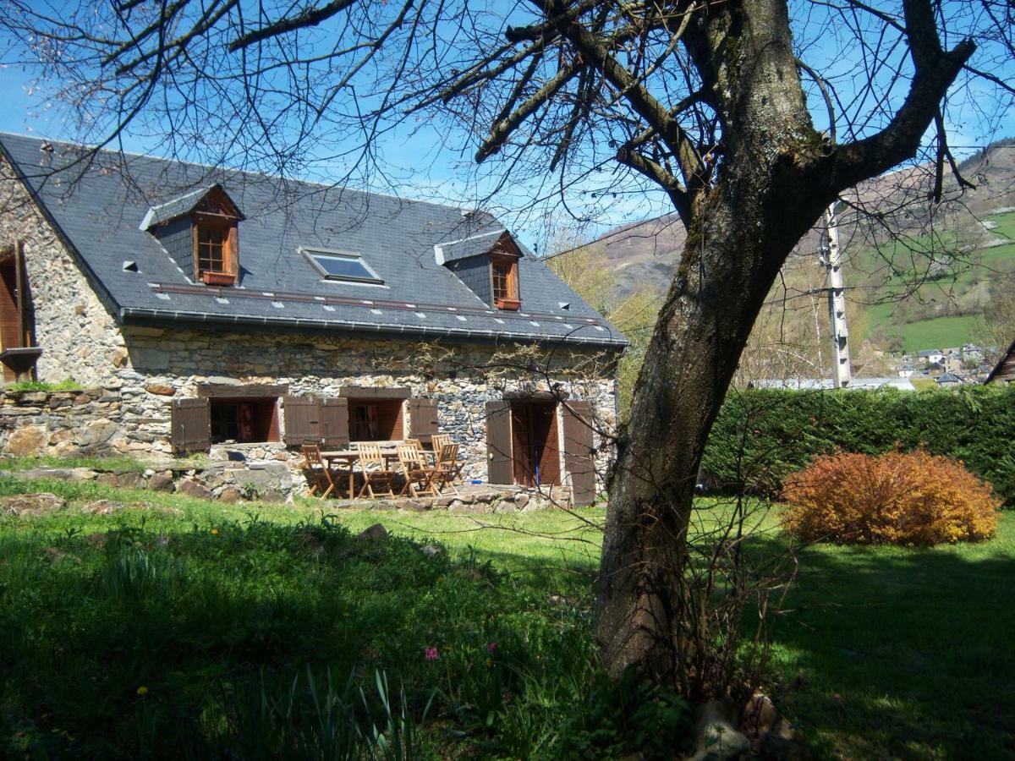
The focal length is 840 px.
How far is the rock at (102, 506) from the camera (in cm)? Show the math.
Opposite edges: (81, 507), (123, 507)
Physical span: about 38.7 cm
Span in the image = 123 - 81 = 42 px
Distance = focal length * physical span / span in the image = 840 * 38.7 / 42 = 774.0 cm
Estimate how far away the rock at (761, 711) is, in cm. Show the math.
Opposite edges: (759, 691), (759, 736)
Physical span: about 18.4 cm
Span in the image = 736 - 691 = 45 px
Distance = focal length * physical span / span in the image = 840 * 18.4 / 45 = 343.5 cm
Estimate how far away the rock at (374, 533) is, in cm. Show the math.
Opposite edges: (357, 536), (387, 534)
Physical span: about 23.9 cm
Span in the image = sqrt((387 - 357)^2 + (536 - 534)^2) = 30 px
Distance = focal length * physical span / span in the image = 840 * 23.9 / 30 = 669.2 cm
